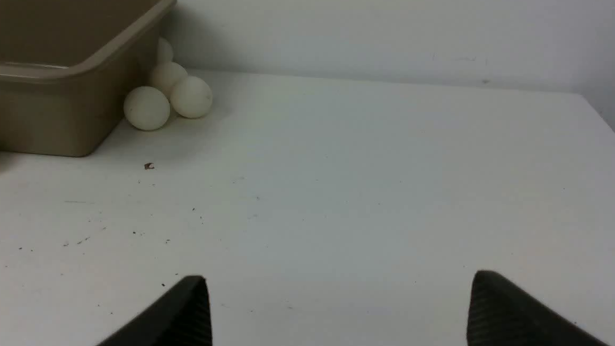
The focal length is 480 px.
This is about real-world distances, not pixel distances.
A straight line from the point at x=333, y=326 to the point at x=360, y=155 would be 7.9 inches long.
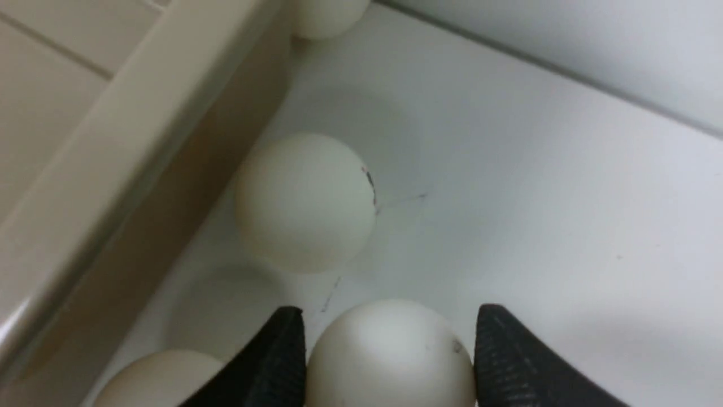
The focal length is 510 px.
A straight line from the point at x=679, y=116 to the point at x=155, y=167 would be 6.9 inches long.
